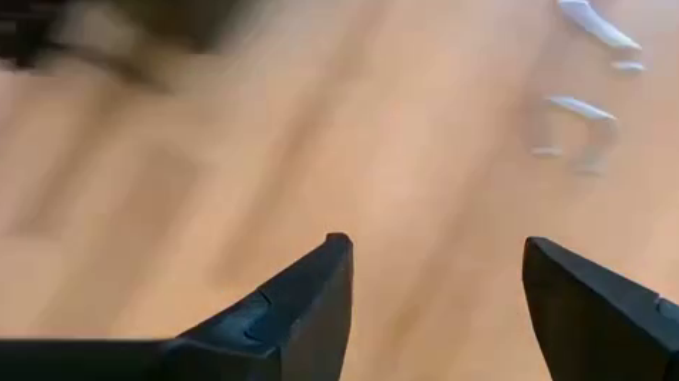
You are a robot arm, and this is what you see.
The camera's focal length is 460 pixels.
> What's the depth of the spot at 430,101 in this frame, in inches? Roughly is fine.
About 11 inches
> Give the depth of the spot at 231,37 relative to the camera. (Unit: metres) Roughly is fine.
About 0.29 metres
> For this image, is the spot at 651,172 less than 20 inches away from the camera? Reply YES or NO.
YES
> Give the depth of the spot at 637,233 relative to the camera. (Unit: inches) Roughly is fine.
About 10 inches
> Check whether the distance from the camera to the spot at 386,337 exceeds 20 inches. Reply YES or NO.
NO
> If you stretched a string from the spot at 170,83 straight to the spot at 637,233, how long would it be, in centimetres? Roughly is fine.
About 29 centimetres
